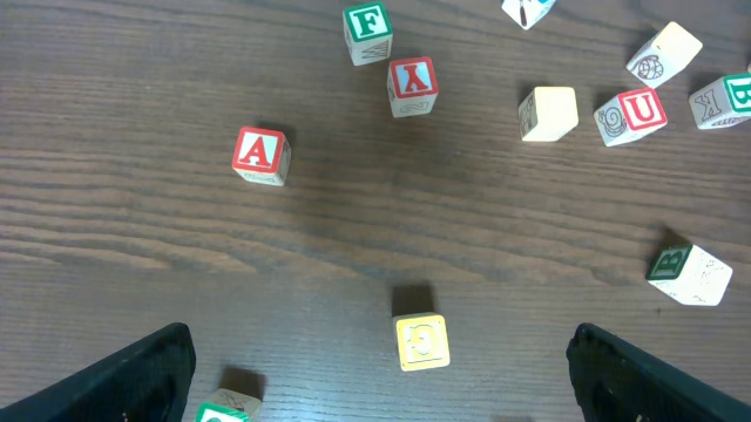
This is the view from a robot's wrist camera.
Query: Were the wrist camera rolled upside down about its lens axis, would the yellow cube seen at (420,327) show up to the right or left of the block seen at (665,54)?
Result: right
Query: Between saying the block seen at (665,54) is on the photo's right and saying it is on the photo's left, which is the mistake, the second or the first?
Result: the second
